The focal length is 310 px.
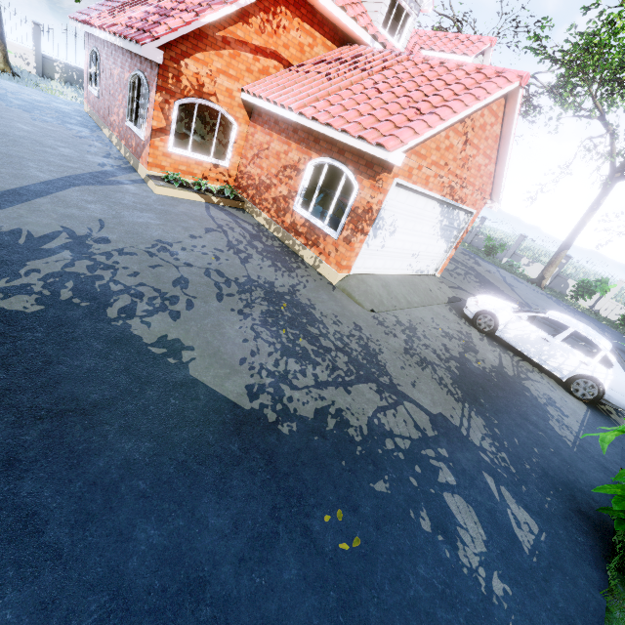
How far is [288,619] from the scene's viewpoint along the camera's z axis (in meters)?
2.36

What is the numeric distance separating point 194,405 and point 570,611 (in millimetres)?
4514

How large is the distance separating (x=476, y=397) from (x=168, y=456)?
553cm

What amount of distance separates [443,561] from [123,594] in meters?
2.89

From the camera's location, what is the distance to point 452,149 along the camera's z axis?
787 centimetres

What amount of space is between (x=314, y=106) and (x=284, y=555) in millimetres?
8904

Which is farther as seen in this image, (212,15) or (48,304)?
(212,15)

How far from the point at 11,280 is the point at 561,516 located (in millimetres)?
8113

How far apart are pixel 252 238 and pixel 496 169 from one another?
25.9 feet

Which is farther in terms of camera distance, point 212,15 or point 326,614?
point 212,15

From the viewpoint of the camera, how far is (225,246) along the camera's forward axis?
7699 millimetres

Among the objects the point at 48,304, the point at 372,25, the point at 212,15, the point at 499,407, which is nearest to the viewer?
the point at 48,304

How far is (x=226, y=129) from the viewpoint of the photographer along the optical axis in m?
10.1

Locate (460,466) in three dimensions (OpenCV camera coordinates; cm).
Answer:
(207, 216, 438)

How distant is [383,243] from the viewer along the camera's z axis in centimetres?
869

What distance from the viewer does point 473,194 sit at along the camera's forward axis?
9.94 m

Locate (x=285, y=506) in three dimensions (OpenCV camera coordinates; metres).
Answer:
(-0.26, 1.89, 3.05)

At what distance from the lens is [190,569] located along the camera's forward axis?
2.39 m

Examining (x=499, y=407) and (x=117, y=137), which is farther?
(x=117, y=137)

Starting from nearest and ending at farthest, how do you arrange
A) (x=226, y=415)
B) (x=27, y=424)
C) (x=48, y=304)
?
(x=27, y=424) → (x=226, y=415) → (x=48, y=304)

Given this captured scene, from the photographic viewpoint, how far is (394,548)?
310 cm

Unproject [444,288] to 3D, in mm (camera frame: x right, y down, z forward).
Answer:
(4800, -868, 11336)

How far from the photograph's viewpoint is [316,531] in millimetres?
2959
